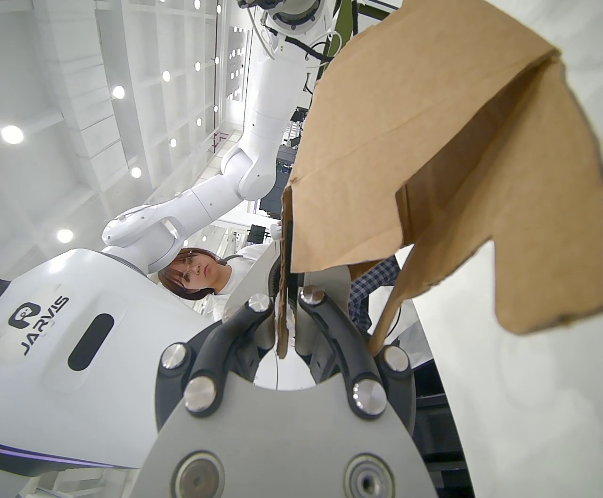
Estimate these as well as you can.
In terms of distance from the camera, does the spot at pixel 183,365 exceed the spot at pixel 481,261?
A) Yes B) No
B
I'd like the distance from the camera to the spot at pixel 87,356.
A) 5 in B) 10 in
B
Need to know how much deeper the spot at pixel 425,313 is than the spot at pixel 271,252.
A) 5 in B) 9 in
B
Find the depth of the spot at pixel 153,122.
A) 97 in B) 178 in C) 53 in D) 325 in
B
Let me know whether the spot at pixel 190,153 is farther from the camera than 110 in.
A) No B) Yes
B
